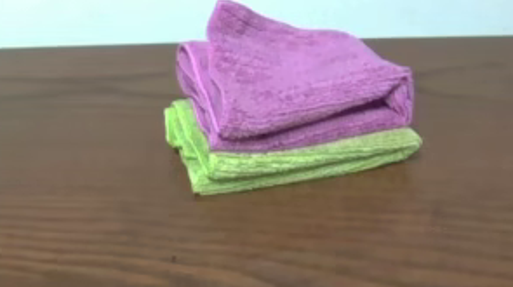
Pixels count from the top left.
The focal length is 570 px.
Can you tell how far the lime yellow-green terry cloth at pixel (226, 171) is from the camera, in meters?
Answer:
The lime yellow-green terry cloth at pixel (226, 171) sits about 0.370 meters away.
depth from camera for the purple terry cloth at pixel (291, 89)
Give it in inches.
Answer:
Its depth is about 14.5 inches.
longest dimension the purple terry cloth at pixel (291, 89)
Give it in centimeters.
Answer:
15.9 centimeters, roughly.
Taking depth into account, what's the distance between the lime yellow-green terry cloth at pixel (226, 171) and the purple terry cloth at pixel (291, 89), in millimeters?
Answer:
It's about 68 millimeters.
